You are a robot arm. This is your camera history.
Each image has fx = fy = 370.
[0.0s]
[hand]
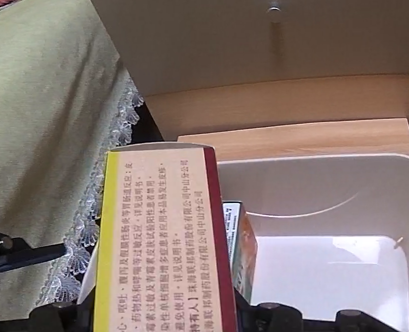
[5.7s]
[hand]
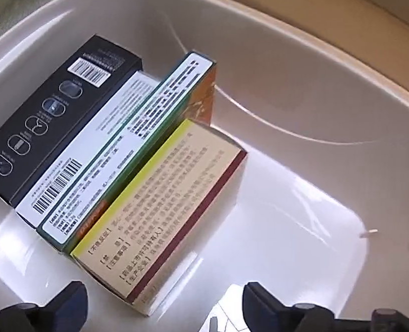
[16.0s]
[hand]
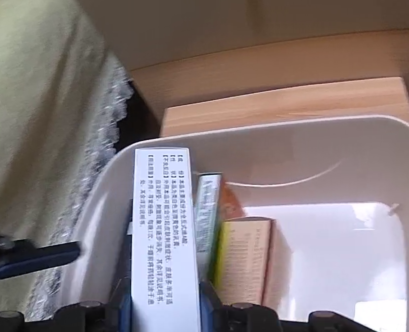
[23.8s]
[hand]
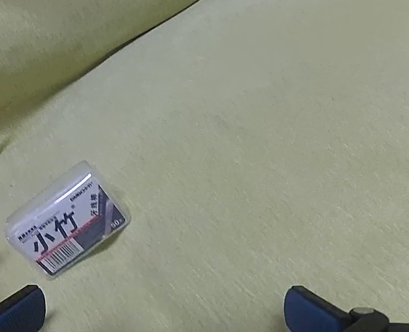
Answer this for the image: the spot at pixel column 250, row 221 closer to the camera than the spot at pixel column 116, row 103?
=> Yep.
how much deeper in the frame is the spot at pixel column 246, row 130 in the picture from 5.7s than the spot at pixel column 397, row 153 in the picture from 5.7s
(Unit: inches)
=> 3 inches.
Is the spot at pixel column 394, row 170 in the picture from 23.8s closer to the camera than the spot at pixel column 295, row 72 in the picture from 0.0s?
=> Yep.
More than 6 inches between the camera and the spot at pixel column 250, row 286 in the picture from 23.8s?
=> Yep.
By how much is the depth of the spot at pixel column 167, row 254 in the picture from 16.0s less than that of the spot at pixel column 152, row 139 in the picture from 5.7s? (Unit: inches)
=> 3 inches.
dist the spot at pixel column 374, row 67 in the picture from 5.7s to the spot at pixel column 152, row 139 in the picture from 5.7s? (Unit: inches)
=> 11 inches.
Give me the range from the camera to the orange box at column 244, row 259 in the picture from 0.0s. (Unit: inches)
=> 12 inches.
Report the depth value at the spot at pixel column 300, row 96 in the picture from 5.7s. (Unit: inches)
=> 9 inches.
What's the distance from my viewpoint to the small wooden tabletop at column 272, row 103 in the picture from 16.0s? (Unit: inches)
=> 17 inches.
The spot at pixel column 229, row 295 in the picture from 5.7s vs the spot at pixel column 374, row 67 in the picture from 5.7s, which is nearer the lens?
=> The spot at pixel column 229, row 295 in the picture from 5.7s.
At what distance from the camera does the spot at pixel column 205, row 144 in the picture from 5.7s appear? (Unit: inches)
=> 8 inches.
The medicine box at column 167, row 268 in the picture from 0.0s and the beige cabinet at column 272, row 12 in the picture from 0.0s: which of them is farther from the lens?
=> The beige cabinet.
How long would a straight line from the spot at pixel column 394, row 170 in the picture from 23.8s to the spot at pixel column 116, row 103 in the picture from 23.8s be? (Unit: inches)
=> 12 inches.
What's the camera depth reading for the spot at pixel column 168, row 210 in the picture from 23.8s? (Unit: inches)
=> 10 inches.
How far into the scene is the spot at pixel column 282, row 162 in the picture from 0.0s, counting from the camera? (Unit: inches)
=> 12 inches.
